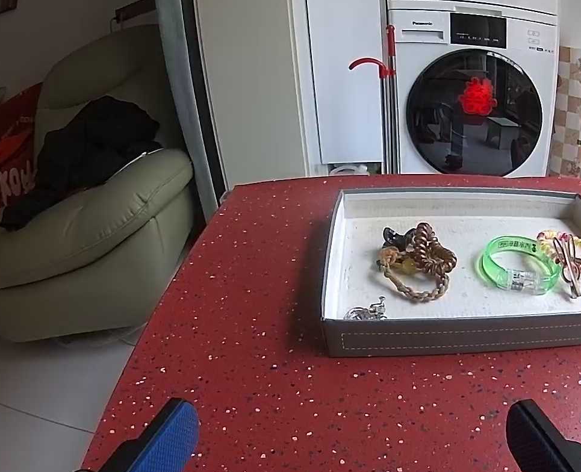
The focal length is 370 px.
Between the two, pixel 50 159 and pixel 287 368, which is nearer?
pixel 287 368

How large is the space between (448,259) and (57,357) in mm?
1353

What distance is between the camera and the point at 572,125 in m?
1.085

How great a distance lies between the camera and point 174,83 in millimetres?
1021

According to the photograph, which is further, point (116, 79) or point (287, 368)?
point (116, 79)

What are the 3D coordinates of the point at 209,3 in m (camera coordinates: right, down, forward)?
(-0.246, -0.645, 0.869)

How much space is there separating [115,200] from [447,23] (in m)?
1.108

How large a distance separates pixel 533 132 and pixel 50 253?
5.248ft

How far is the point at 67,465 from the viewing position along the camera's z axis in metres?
0.748

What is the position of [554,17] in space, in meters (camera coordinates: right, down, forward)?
(0.832, -0.808, 0.871)

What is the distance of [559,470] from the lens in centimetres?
5.6

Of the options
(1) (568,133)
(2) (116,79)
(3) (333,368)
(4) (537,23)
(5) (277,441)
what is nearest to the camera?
(5) (277,441)

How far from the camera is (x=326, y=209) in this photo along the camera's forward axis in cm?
45.8

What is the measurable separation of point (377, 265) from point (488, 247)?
106 millimetres

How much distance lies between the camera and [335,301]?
0.288 metres

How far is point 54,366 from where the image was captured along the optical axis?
3.546ft

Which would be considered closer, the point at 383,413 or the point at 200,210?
the point at 383,413

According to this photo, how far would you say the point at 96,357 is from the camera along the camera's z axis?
1081mm

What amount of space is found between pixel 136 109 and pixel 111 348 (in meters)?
0.830

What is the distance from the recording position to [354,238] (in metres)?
0.383

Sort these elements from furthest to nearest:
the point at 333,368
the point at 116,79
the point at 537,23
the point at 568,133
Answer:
the point at 116,79
the point at 568,133
the point at 537,23
the point at 333,368

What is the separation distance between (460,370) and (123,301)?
3.124ft

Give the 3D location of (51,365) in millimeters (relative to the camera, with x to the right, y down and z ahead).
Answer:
(-889, 414, 1085)
